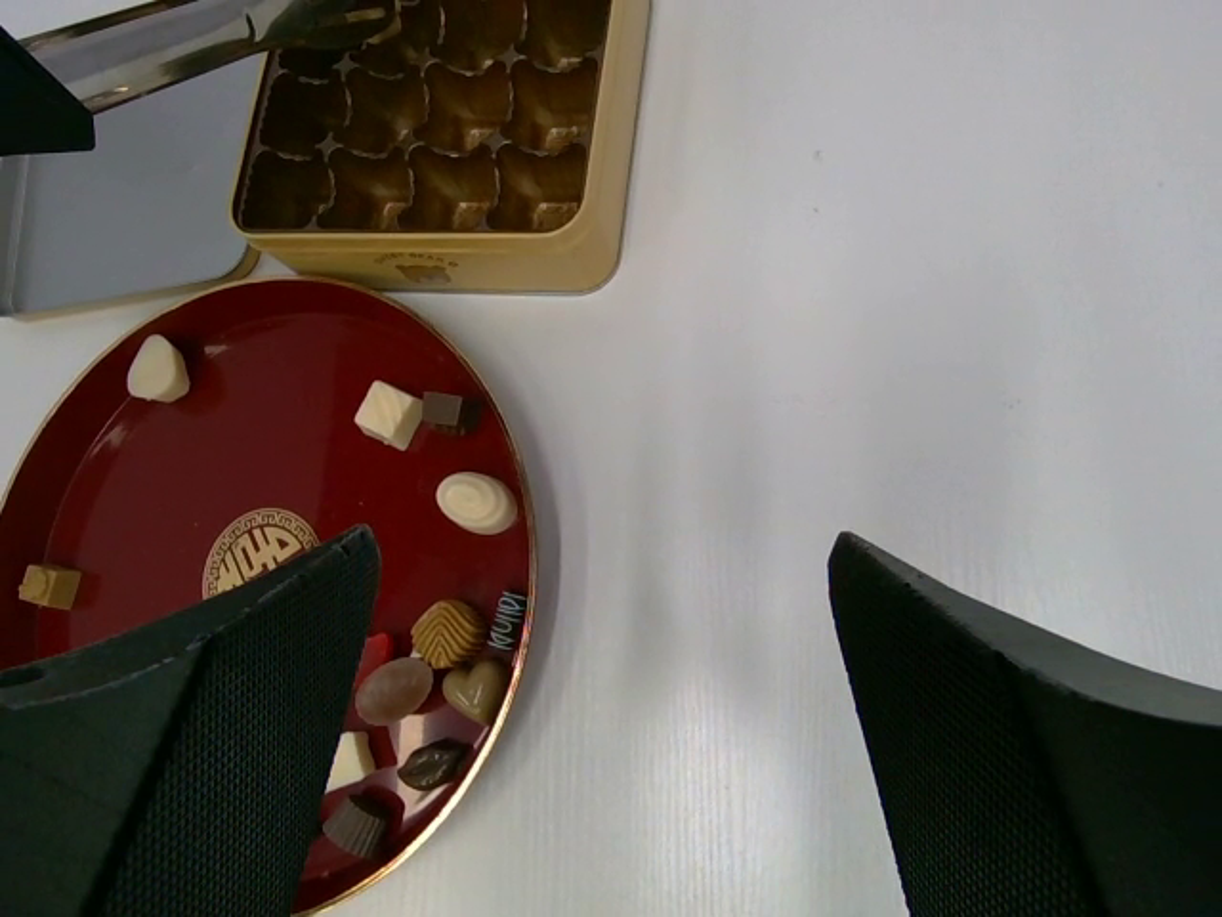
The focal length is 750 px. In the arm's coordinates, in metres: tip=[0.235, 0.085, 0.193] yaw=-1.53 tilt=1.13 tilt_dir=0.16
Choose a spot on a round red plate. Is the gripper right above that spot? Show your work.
Round red plate: at (128, 488)
Spot straight below the gripper: (713, 598)
Gap right in the picture ≈ -0.313 m
Gap up in the picture ≈ 0.059 m
Picture right, in the arm's axes = (cos(yaw), sin(yaw)) = (cos(-1.53), sin(-1.53)) = (0.041, -0.999)
Picture up, in the arm's axes = (-sin(yaw), cos(yaw)) = (0.999, 0.041)
Move = gap right · picture right + gap up · picture up = -0.313 · (0.041, -0.999) + 0.059 · (0.999, 0.041) = (0.046, 0.315) m
Target = tip + move = (0.235, 0.085) + (0.046, 0.315) = (0.281, 0.400) m
Length of the move = √(0.046² + 0.315²) = 0.318 m
Lined up (within 0.02 m)? 0.318 ≥ 0.02, so no
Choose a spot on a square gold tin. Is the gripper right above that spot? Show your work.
Square gold tin: at (451, 153)
Spot straight below the gripper: (713, 598)
Gap right in the picture ≈ -0.113 m
Gap up in the picture ≈ 0.205 m
Picture right, in the arm's axes = (cos(yaw), sin(yaw)) = (cos(-1.53), sin(-1.53)) = (0.041, -0.999)
Picture up, in the arm's axes = (-sin(yaw), cos(yaw)) = (0.999, 0.041)
Move = gap right · picture right + gap up · picture up = -0.113 · (0.041, -0.999) + 0.205 · (0.999, 0.041) = (0.200, 0.121) m
Target = tip + move = (0.235, 0.085) + (0.200, 0.121) = (0.435, 0.206) m
Length of the move = √(0.200² + 0.121²) = 0.234 m
Lined up (within 0.02 m)? 0.234 ≥ 0.02, so no
